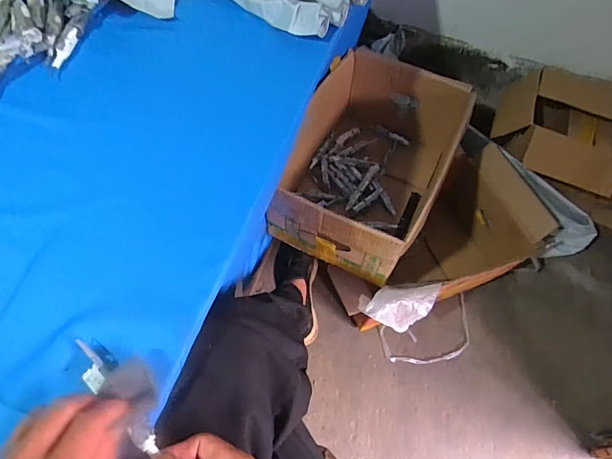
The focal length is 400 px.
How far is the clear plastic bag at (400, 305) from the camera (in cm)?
78.3
